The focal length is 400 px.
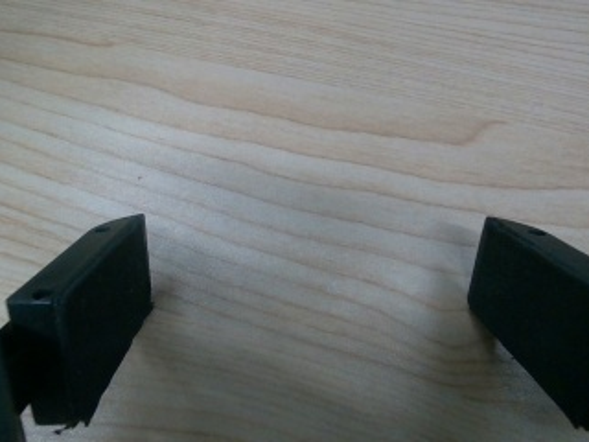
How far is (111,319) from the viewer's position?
70 millimetres

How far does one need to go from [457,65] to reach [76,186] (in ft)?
0.432

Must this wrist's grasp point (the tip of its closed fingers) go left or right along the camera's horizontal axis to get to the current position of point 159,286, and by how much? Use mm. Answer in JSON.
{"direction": "left", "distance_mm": 37}

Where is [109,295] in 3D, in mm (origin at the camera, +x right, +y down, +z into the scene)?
(-33, 13, 69)

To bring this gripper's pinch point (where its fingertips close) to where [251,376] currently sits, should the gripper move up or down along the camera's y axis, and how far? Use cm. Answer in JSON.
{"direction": "down", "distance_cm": 3.0}

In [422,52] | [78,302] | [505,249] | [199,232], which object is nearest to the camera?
[78,302]

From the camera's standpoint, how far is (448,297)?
0.338 ft

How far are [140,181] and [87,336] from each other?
0.203 feet

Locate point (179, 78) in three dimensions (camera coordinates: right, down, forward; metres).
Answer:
(-0.040, -0.049, 0.135)

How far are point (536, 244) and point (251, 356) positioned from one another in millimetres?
64

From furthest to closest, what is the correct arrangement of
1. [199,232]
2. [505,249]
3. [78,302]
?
[199,232]
[505,249]
[78,302]

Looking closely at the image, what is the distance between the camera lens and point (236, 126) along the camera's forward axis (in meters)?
0.126

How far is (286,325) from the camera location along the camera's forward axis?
0.098 m

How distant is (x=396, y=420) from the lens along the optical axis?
0.089 metres

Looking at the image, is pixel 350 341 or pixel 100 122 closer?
pixel 350 341

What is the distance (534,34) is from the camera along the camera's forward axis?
0.152m

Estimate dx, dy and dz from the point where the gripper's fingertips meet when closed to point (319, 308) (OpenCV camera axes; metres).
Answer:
(0.004, 0.015, -0.013)

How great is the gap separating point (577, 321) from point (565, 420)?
0.040 meters

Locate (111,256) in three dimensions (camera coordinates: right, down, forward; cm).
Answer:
(-3.3, 0.6, 6.9)

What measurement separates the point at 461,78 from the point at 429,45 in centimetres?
1.8

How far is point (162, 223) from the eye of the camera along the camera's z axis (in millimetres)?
109

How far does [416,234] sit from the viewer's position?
0.364 ft

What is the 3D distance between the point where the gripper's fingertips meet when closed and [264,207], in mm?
15

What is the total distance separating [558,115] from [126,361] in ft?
0.485

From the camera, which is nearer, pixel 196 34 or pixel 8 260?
pixel 8 260

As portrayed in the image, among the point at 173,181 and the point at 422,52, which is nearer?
the point at 173,181

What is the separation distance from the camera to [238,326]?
97 mm
